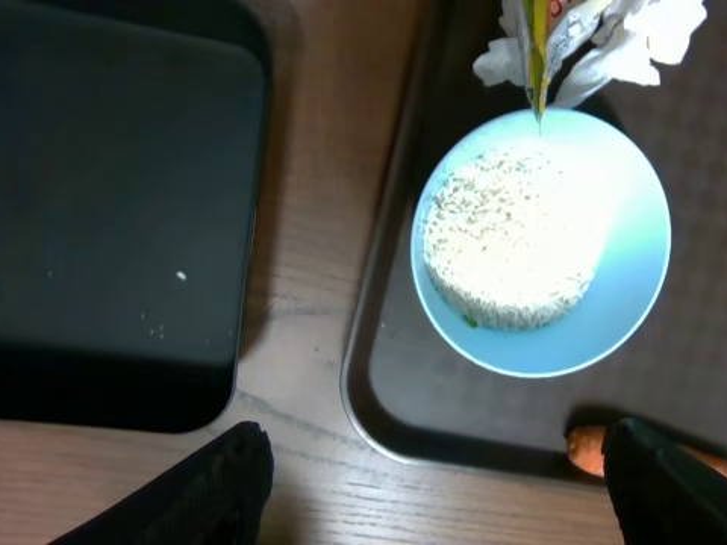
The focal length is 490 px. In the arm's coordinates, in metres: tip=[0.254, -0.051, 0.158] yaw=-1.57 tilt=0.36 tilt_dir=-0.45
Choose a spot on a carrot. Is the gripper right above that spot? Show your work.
Carrot: at (586, 438)
Where the gripper would land: (381, 294)
Offset right in the picture ~ 0.111 m
Offset up in the picture ~ -0.080 m
Picture right, in the arm's axes = (cos(yaw), sin(yaw)) = (cos(-1.57), sin(-1.57)) = (0.001, -1.000)
Picture up, in the arm's axes = (-sin(yaw), cos(yaw)) = (1.000, 0.001)
Move = offset right * picture right + offset up * picture up = 0.111 * (0.001, -1.000) + (-0.080) * (1.000, 0.001) = (-0.080, -0.111) m
Target = tip + move = (0.254, -0.051) + (-0.080, -0.111) = (0.174, -0.162) m
Distance to move = sqrt((-0.080)**2 + (-0.111)**2) = 0.137 m
Lined up (within 0.02 m)? 0.137 >= 0.02, so no
